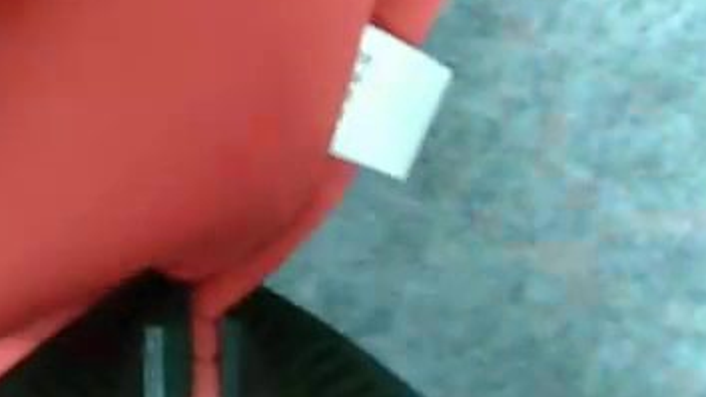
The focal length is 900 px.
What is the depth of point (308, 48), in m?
0.107
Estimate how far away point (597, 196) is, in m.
0.128
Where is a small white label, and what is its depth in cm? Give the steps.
Position in the image: (399, 84)
Edge pixels: (364, 165), (410, 46)
Size in the image = √((410 − 364)² + (165 − 46)²) = 128 px
Physical size ≈ 1.6 cm
Distance from the camera = focal length × physical size ÷ size in the image = 900 × 1.6 ÷ 128 = 11.2 cm
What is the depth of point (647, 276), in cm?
13.4
